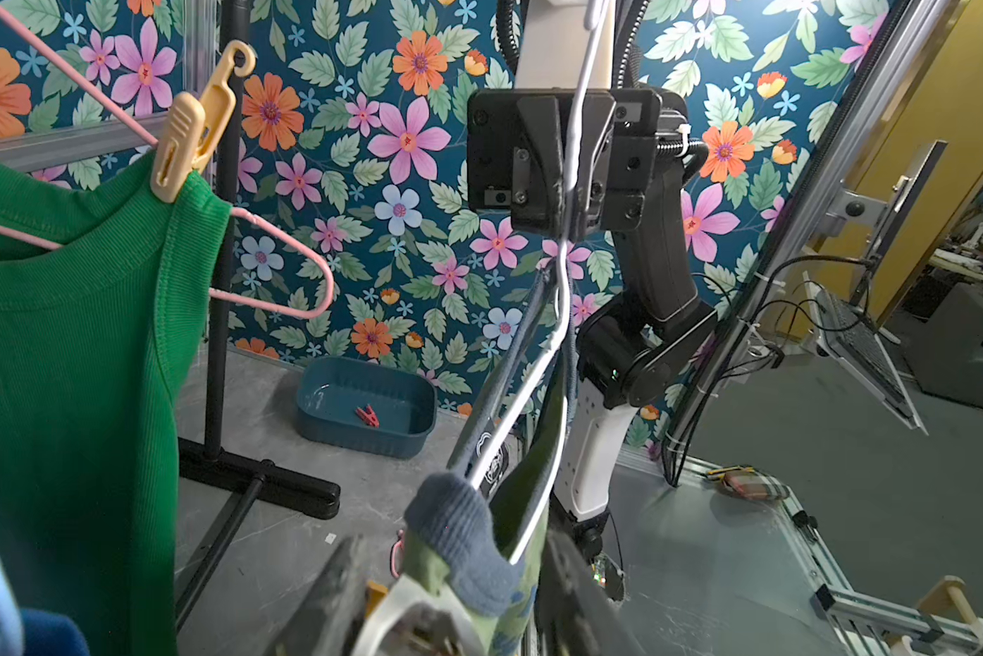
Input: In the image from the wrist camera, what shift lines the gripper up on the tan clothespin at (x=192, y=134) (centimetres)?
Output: left: 12 cm, then up: 5 cm
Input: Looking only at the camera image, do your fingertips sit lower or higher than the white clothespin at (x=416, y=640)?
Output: higher
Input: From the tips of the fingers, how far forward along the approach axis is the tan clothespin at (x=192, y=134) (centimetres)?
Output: 15 cm
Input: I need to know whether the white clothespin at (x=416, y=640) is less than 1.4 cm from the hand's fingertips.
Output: no
